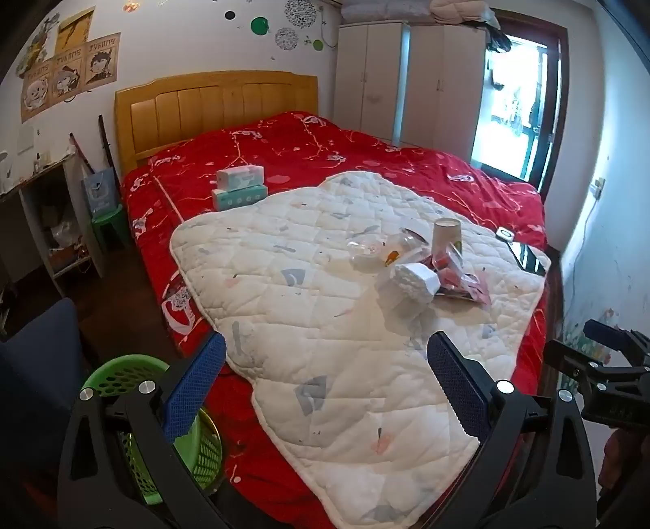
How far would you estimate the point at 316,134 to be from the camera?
5.433 feet

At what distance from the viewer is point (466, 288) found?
34.6 centimetres

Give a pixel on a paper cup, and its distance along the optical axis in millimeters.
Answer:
(445,236), 416 millimeters

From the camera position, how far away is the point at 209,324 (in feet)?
1.240

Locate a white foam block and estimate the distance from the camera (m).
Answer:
(416, 280), 0.286 m

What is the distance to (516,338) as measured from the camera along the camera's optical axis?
12.02 inches

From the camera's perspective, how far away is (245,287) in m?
0.370

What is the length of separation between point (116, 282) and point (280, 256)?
129.7cm

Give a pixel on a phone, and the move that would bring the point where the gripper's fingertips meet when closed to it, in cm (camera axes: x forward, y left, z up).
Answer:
[528, 256], offset (39.2, -54.9, 5.3)

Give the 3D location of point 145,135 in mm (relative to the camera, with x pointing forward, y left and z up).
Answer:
(1186, 1213, 850)

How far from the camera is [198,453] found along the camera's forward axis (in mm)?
232

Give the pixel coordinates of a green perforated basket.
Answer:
(190, 439)

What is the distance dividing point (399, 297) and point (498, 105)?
2.597 meters

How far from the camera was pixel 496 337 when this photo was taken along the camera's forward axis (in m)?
0.311

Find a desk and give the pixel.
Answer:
(44, 212)

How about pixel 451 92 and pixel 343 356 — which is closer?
pixel 343 356

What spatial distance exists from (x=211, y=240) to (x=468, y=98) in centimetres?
204.2

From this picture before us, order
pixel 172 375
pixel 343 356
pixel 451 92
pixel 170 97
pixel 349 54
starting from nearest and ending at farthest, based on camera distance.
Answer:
pixel 172 375 < pixel 343 356 < pixel 170 97 < pixel 451 92 < pixel 349 54

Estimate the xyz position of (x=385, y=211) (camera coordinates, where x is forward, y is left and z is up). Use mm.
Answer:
(691, -165, 144)

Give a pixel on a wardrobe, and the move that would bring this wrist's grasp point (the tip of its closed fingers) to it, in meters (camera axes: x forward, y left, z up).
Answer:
(406,81), offset (1.558, -0.690, 1.605)

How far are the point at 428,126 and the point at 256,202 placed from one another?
5.903 ft

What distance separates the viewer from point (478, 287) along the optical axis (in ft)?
1.220

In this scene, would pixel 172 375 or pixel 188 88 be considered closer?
pixel 172 375
